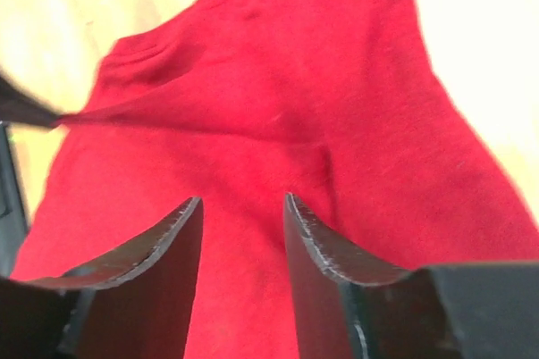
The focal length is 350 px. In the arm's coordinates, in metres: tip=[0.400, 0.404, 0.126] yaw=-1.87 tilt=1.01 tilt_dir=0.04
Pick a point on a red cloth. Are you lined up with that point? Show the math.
Red cloth: pixel (293, 83)
Going straight down, the gripper lands at: (313, 192)
Gap right in the image ≈ -0.011 m
Gap up in the image ≈ 0.073 m
Image right, in the arm's axes = (cos(yaw), sin(yaw)) = (cos(-1.87), sin(-1.87)) = (-0.295, -0.956)
Image up, in the arm's axes = (-sin(yaw), cos(yaw)) = (0.956, -0.295)
Move = gap right · image right + gap up · image up = -0.011 · (-0.295, -0.956) + 0.073 · (0.956, -0.295) = (0.073, -0.011) m
Target = tip + move = (0.400, 0.404) + (0.073, -0.011) = (0.473, 0.393) m
Distance to move = √(0.073² + (-0.011)²) = 0.074 m
Lined up (within 0.02 m)? 0.074 ≥ 0.02, so no
